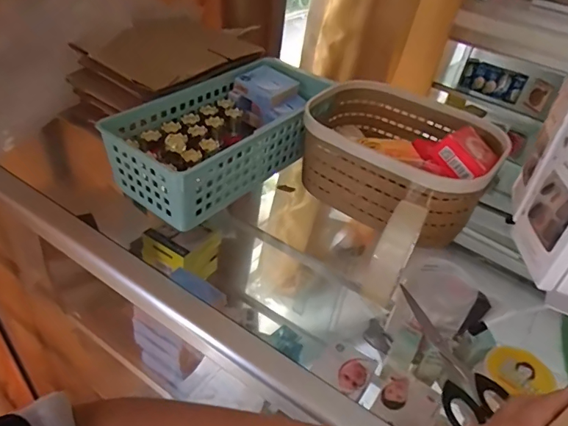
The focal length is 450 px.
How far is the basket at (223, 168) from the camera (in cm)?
56.1
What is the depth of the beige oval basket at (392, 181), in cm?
52.9
